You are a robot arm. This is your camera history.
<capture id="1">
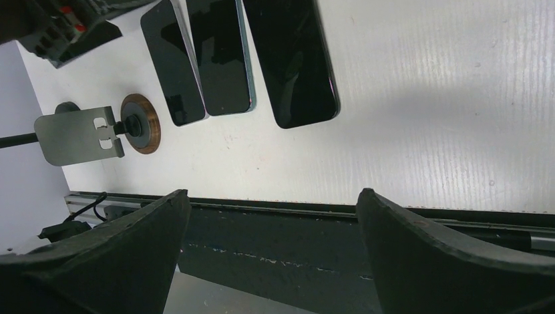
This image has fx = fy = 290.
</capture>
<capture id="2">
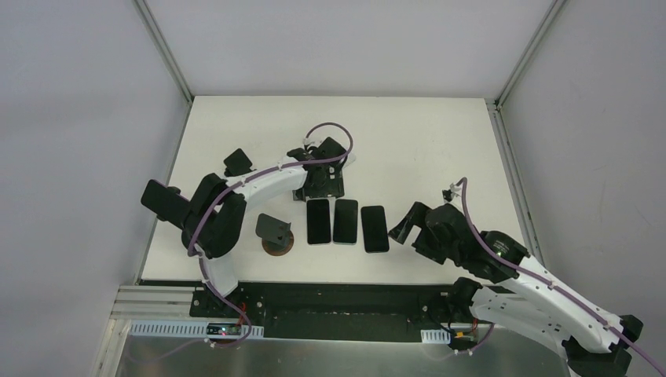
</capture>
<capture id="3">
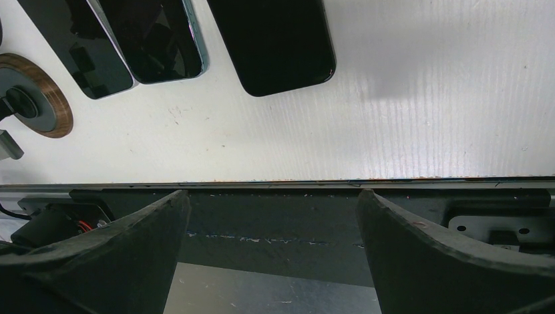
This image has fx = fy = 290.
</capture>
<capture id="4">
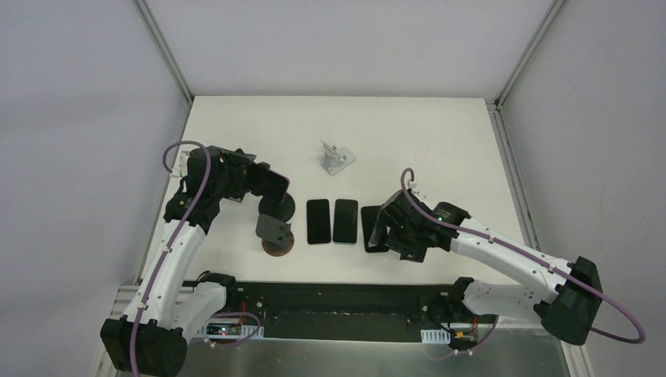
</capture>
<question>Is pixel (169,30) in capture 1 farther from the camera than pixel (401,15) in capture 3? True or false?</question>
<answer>True.</answer>
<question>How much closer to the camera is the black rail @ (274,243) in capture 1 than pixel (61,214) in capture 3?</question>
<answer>57 millimetres.</answer>
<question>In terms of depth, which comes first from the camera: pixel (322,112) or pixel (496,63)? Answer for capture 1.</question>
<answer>Pixel (496,63).</answer>
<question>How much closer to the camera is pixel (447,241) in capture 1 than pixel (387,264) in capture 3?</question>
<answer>30 millimetres.</answer>
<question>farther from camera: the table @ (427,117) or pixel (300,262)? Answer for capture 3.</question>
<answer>Pixel (300,262).</answer>
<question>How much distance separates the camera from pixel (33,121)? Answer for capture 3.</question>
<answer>322 millimetres.</answer>
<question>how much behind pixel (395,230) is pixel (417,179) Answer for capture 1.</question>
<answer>147 millimetres.</answer>
